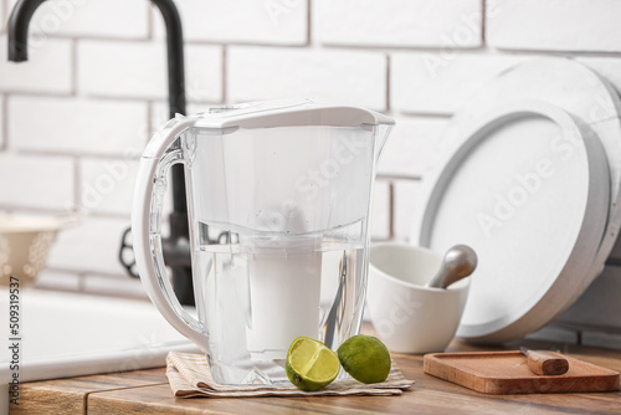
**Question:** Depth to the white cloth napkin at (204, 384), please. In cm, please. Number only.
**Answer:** 133.4

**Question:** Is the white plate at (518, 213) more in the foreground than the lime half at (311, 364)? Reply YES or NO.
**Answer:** NO

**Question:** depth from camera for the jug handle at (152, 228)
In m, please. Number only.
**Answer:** 1.342

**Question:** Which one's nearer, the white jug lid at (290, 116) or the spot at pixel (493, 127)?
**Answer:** white jug lid at (290, 116)

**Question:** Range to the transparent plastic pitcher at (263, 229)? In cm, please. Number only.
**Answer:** 133.2

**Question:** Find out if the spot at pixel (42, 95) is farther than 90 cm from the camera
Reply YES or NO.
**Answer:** YES

